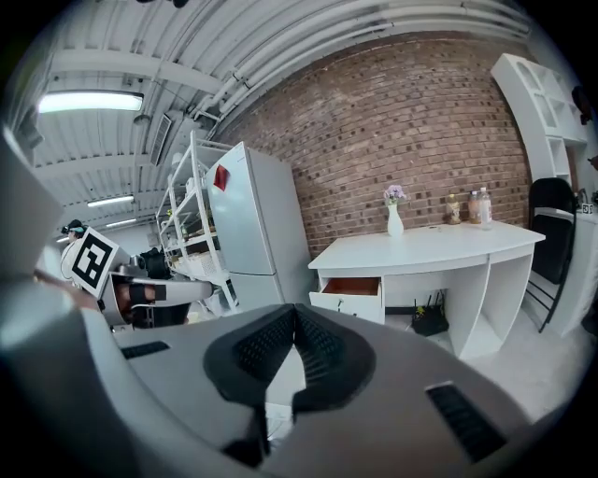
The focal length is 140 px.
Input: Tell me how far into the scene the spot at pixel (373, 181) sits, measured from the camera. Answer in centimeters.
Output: Approximately 92.9 centimeters
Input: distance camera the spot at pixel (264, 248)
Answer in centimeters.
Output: Approximately 80.2 centimeters
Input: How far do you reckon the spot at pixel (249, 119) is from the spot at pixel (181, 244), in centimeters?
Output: Approximately 184.0 centimeters
